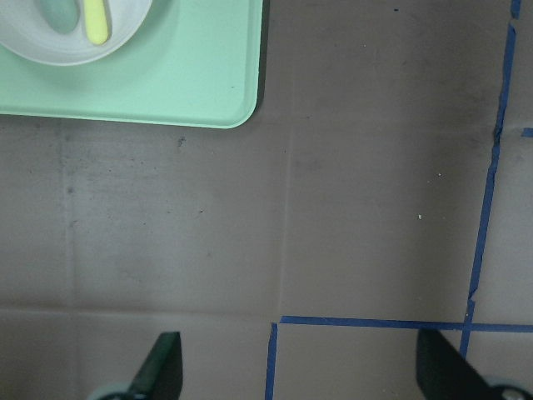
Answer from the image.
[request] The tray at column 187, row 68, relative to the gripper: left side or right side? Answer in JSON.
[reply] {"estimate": "left"}
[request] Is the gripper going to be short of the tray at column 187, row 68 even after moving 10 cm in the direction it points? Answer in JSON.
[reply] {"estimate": true}
